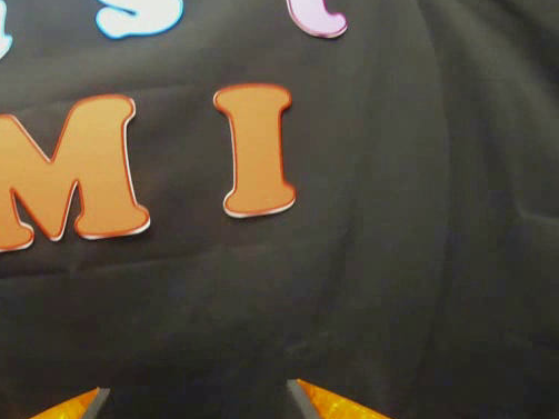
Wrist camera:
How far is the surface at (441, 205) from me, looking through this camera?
106.6cm
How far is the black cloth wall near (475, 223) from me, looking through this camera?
98.0cm
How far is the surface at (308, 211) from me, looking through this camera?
87.4cm
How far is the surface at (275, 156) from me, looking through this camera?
82.5cm
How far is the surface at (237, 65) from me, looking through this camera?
76.1cm
